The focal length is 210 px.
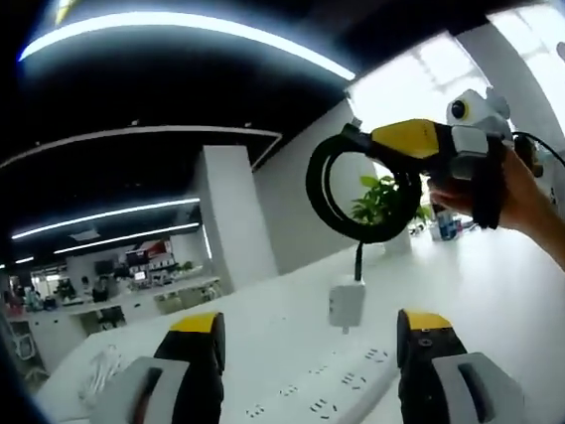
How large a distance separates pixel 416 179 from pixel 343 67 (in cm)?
241.6

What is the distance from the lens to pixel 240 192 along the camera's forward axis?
3292mm

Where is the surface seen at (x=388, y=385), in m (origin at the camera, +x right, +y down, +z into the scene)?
(0.106, 0.185, 0.143)

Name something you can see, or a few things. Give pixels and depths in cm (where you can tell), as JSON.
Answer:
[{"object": "potted plant", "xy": [380, 200], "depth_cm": 85.1}, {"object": "white power strip", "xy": [321, 403]}, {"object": "white desk", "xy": [514, 294]}, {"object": "loose white cable", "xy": [97, 368]}, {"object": "white charger block", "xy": [346, 304]}]

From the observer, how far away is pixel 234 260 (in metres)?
2.99

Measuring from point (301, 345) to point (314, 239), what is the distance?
2914 millimetres

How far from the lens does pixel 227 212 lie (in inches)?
122.02

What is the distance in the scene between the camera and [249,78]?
2202 mm

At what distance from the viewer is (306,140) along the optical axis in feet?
10.06

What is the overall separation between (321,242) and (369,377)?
299.0 centimetres

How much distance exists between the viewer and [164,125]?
2.43 meters

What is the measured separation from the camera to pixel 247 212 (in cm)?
329.1

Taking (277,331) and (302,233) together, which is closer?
(277,331)

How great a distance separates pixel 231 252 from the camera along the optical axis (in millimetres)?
2997

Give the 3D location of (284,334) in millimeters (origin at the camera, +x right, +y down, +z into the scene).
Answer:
(-1, 247, 376)

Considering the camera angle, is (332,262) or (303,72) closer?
(332,262)

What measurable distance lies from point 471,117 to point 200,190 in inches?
143.89

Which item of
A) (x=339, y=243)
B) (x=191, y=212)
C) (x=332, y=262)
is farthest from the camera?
(x=191, y=212)
